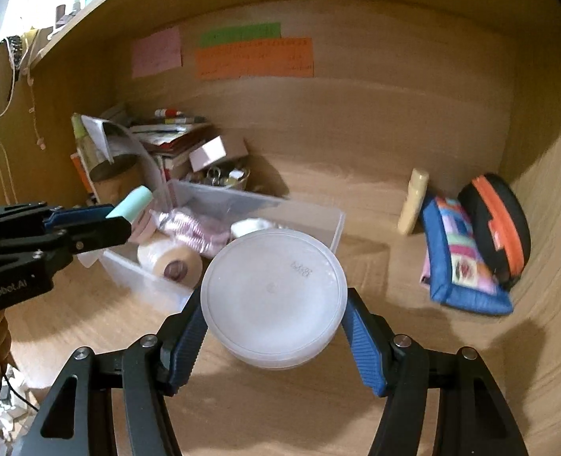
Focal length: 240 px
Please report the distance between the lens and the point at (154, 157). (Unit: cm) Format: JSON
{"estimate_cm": 34.8}

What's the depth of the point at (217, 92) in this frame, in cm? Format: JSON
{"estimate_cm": 36.5}

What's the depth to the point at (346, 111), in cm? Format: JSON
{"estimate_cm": 32.1}

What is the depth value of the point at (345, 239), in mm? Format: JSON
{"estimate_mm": 345}

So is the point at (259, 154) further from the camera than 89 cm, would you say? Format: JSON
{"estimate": false}

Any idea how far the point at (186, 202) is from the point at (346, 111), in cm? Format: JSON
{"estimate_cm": 27.5}

